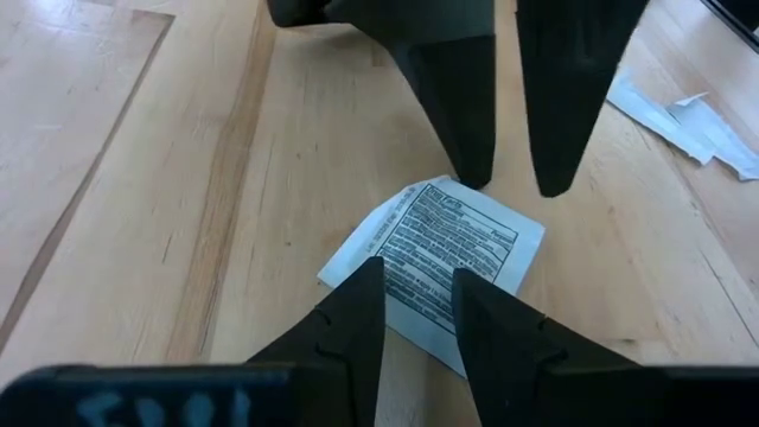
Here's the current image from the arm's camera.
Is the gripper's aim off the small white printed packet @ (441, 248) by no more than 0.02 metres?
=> Yes
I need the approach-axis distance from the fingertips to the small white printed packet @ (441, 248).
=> 0.011 metres
